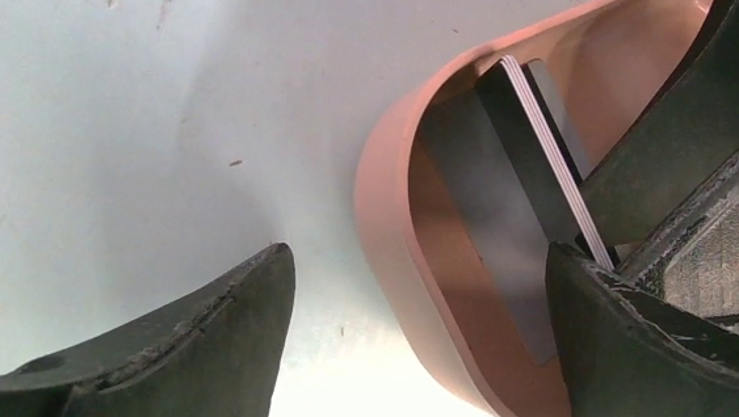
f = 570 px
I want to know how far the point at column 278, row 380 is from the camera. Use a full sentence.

The estimated depth of the point at column 278, row 380 from the camera is 15.9 centimetres.

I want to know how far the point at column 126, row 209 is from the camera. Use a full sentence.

The estimated depth of the point at column 126, row 209 from the camera is 14.1 centimetres.

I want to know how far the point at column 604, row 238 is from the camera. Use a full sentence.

The estimated depth of the point at column 604, row 238 from the camera is 15.6 centimetres.

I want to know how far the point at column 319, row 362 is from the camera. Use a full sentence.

The estimated depth of the point at column 319, row 362 from the camera is 16.3 centimetres.

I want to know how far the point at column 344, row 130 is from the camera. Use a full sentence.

The estimated depth of the point at column 344, row 130 from the camera is 16.2 centimetres.

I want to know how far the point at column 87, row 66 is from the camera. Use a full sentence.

The estimated depth of the point at column 87, row 66 from the camera is 13.5 centimetres.

